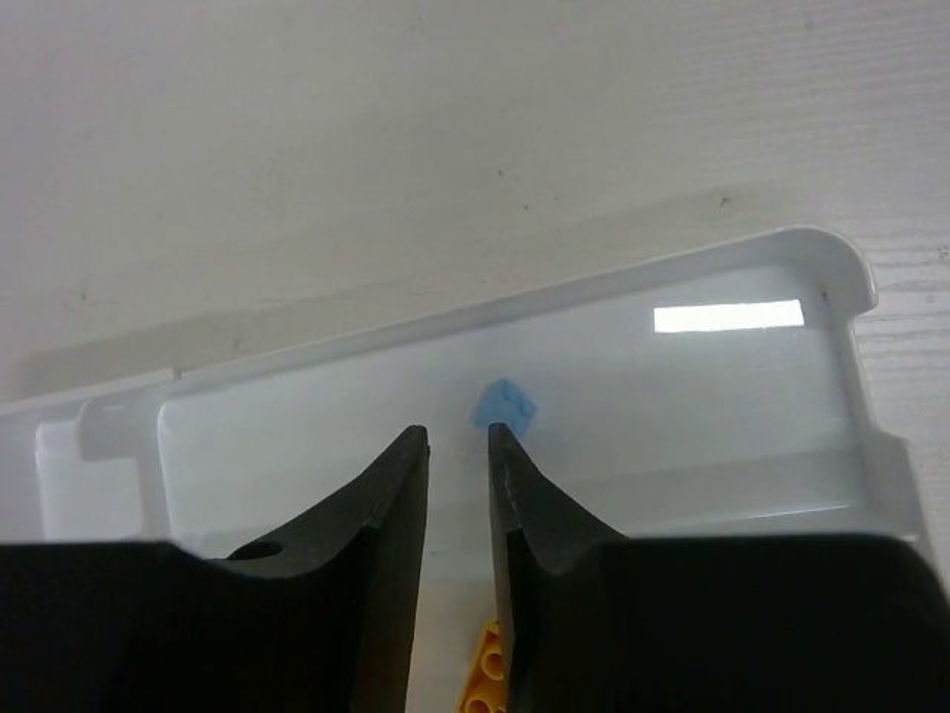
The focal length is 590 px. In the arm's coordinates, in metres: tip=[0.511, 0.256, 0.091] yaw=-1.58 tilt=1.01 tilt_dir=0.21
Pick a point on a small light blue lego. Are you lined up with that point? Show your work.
Small light blue lego: at (502, 404)
Where the gripper would land if it went straight down: (516, 431)
Error right in the picture ≈ -0.004 m
Error up in the picture ≈ 0.009 m
Picture right, in the arm's axes = (cos(yaw), sin(yaw)) = (cos(-1.58), sin(-1.58)) = (-0.009, -1.000)
Picture up, in the arm's axes = (-sin(yaw), cos(yaw)) = (1.000, -0.009)
Move = error right × picture right + error up × picture up = -0.004 × (-0.009, -1.000) + 0.009 × (1.000, -0.009) = (0.009, 0.004) m
New position = tip + move = (0.511, 0.256) + (0.009, 0.004) = (0.520, 0.260) m
Length of the move = √(0.009² + 0.004²) = 0.010 m
Lined up (within 0.02 m)? 0.010 < 0.02, so yes
